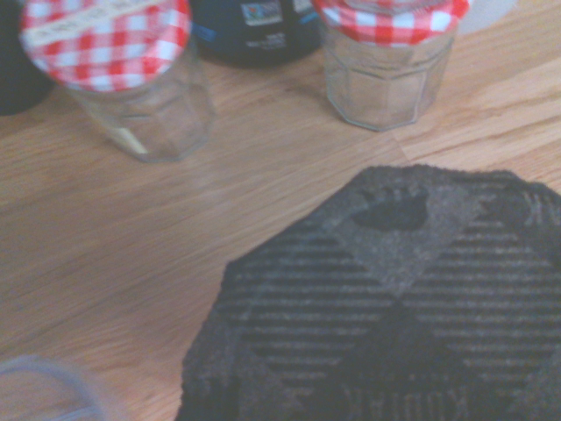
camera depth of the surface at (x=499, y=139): 0.335 meters
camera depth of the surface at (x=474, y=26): 0.366 meters
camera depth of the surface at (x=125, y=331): 0.306 meters
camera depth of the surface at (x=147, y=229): 0.330 meters
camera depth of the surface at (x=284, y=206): 0.330 meters
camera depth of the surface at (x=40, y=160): 0.357 meters
